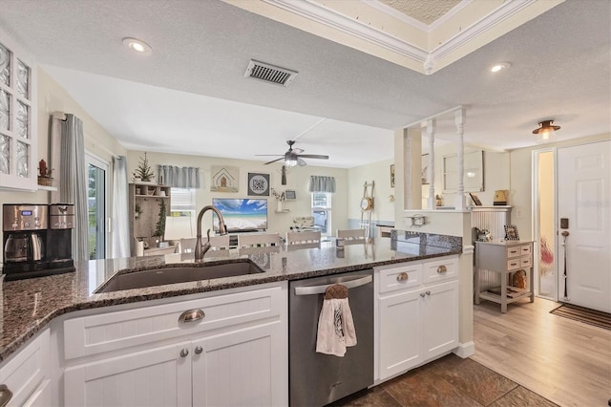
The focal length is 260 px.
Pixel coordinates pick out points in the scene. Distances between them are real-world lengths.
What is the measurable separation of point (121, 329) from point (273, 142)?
11.8 ft

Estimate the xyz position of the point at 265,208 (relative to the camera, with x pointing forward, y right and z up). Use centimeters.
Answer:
(595, -91, -12)

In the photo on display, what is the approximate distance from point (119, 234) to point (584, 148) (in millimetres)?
6189

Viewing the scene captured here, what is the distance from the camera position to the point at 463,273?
7.22ft

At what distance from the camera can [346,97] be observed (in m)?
2.05

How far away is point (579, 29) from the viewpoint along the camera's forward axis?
1.25 m

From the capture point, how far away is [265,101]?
2.14 meters

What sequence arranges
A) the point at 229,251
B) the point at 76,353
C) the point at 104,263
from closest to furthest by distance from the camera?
the point at 76,353 < the point at 104,263 < the point at 229,251

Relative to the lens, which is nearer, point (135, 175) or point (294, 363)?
point (294, 363)

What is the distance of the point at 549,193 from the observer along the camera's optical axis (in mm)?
3947

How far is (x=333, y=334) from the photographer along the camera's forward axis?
1460mm

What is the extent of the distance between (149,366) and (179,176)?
178 inches

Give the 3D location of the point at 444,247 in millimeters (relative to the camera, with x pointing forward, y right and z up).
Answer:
(2266, 1217, -389)

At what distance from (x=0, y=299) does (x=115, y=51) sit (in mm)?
1309

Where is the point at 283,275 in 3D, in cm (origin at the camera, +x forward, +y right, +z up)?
(142, -12, -39)

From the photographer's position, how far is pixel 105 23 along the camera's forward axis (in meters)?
1.22

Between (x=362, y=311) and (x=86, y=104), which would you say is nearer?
(x=362, y=311)

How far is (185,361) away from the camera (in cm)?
120

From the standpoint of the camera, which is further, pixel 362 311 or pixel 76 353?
pixel 362 311

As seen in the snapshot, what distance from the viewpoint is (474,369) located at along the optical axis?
2.00m

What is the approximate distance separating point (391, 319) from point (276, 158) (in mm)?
4351

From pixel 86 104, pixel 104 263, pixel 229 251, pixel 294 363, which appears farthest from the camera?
pixel 86 104

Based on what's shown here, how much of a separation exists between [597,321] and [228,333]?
12.7 ft
